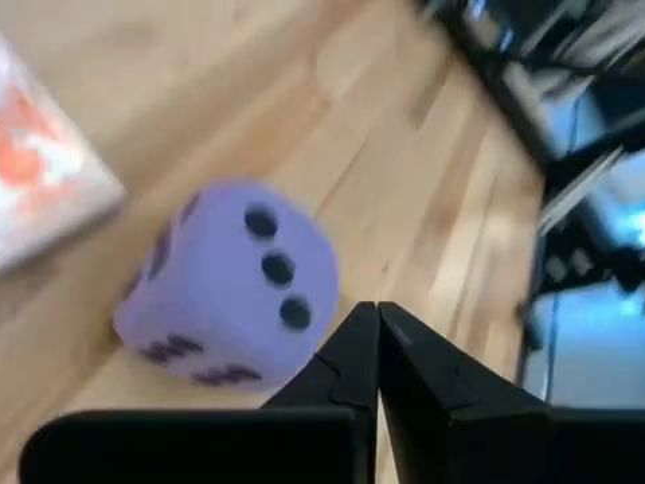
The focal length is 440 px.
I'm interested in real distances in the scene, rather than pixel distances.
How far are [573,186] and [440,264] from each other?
0.33m

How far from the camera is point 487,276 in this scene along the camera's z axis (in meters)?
0.46

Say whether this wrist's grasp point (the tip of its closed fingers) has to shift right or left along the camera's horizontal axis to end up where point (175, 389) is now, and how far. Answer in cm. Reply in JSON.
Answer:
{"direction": "left", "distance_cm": 9.0}

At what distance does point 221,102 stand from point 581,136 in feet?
1.85

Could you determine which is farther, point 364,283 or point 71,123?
point 364,283

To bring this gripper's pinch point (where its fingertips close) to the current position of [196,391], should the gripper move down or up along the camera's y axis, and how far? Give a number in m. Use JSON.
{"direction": "down", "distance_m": 0.059}

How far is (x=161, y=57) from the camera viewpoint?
28.6 centimetres

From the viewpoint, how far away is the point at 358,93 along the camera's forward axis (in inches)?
16.32

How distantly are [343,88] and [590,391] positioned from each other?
2.53m

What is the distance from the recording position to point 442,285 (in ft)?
1.32

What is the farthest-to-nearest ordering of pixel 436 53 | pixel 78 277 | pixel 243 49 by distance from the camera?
pixel 436 53 → pixel 243 49 → pixel 78 277

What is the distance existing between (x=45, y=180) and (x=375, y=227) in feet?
0.79

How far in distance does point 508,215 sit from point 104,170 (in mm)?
473

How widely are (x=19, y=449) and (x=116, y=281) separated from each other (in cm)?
8.1

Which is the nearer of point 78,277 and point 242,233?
point 242,233

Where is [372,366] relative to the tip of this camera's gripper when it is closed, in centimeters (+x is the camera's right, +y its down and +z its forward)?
(-0.7, 0.0, -3.8)

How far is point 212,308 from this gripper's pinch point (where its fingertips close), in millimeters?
82

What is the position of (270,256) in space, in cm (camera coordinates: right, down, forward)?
(-2.2, 0.6, 19.1)

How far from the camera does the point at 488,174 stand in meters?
0.54

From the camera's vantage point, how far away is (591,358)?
94.28 inches

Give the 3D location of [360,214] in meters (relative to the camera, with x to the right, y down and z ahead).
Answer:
(0.032, -0.023, 0.362)

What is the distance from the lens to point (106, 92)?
0.25 m

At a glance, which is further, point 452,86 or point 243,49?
point 452,86

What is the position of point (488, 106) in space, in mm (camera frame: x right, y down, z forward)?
(237, -192, 610)

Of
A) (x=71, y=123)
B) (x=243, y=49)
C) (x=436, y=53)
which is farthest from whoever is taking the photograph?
(x=436, y=53)

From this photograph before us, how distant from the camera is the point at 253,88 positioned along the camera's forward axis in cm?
33.0

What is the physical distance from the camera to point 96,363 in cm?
20.7
